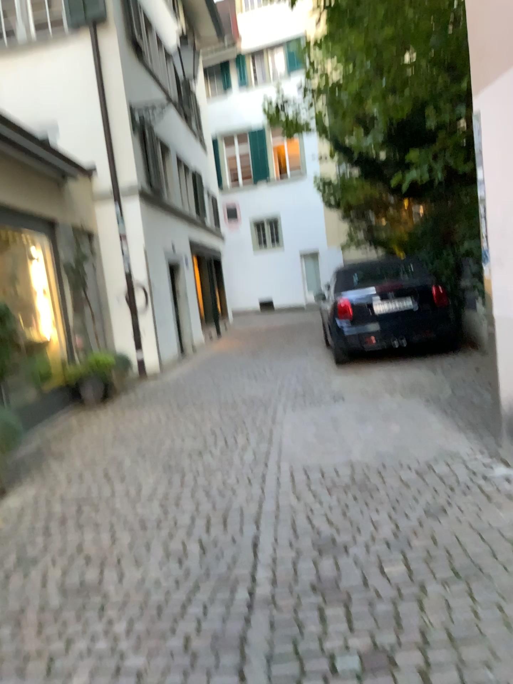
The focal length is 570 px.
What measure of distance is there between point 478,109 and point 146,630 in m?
3.13

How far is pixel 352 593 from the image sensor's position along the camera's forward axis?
228 centimetres

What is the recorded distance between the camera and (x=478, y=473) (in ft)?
10.9

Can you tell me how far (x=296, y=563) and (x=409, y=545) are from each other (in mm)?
516

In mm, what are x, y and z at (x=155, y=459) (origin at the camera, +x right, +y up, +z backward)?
(-758, -945, -4316)

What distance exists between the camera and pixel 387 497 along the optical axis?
316cm

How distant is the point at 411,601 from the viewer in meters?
2.16

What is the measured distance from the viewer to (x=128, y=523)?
320cm

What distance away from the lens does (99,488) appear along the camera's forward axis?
379 cm

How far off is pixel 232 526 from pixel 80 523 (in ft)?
2.98

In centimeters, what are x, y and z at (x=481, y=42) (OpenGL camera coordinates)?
(122, 157, -308)

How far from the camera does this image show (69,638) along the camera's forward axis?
7.13 feet

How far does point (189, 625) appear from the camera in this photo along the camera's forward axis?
2.19 m

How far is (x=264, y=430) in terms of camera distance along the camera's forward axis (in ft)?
16.0

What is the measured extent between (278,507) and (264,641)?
1.19 m

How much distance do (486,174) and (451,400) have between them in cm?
232

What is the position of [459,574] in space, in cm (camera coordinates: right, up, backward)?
(82, -97, -230)
